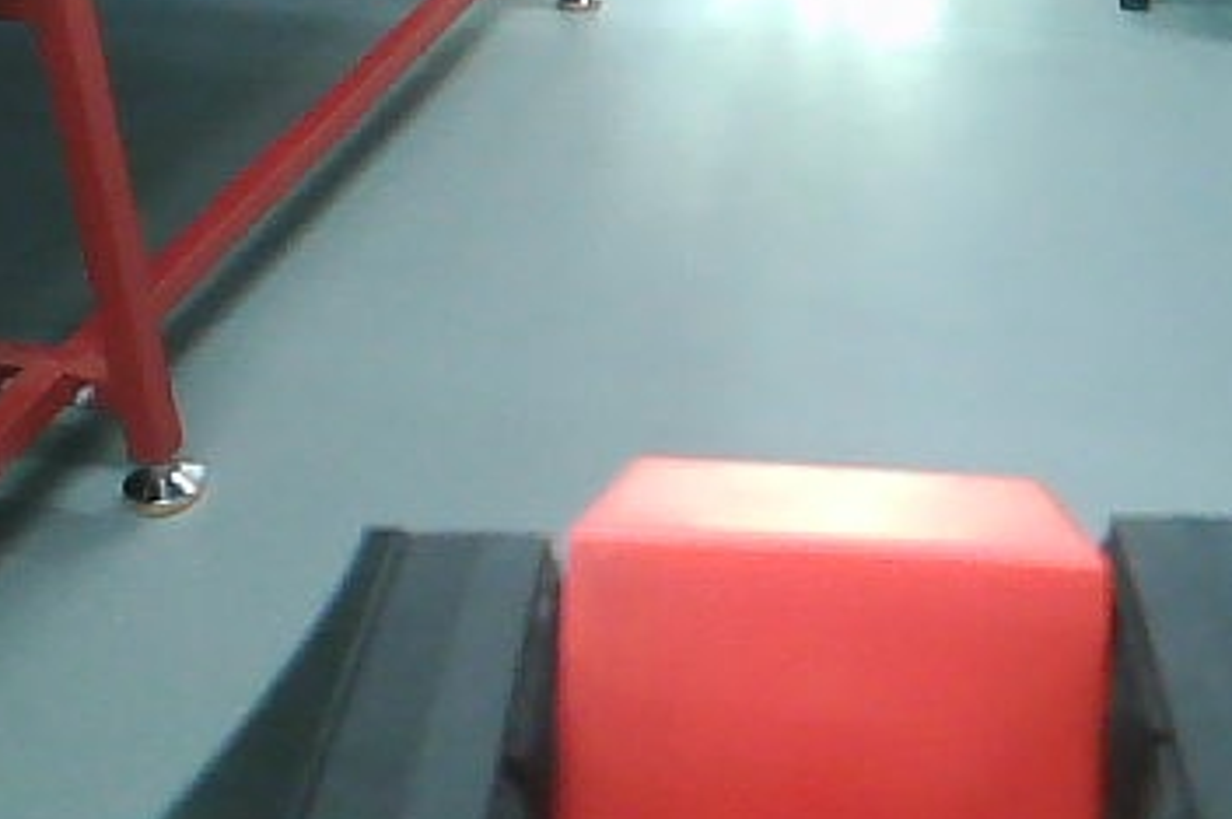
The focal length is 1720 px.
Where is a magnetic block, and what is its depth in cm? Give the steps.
Location: (834, 670)
Edges: (559, 758), (1097, 785)
Span in the image = √((1097 - 559)² + (785 - 758)²) = 539 px
True span ≈ 3.0 cm
Depth = focal length × true span / span in the image = 1720 × 3.0 / 539 = 9.6 cm
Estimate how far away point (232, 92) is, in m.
2.489
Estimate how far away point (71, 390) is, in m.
1.654
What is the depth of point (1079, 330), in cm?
197.5
